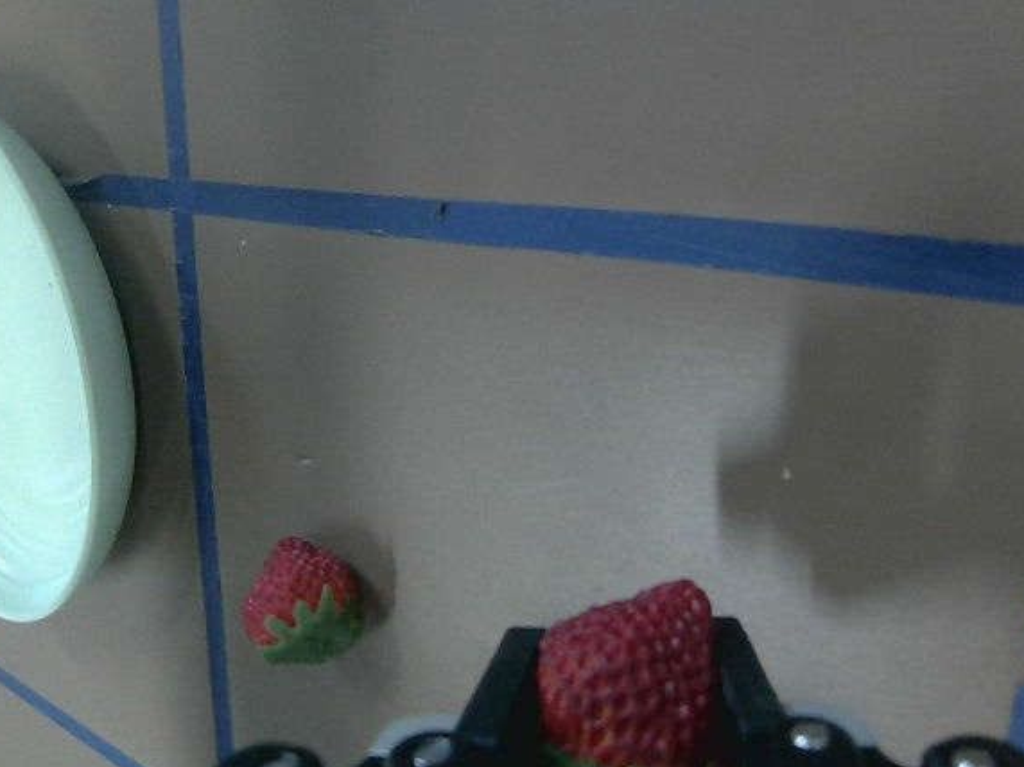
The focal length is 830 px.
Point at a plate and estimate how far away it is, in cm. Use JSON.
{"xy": [54, 375], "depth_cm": 29.9}
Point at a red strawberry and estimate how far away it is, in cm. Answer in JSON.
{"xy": [302, 617], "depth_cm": 22.2}
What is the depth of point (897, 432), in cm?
15.3
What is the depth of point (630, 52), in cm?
16.6
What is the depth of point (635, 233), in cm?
17.3
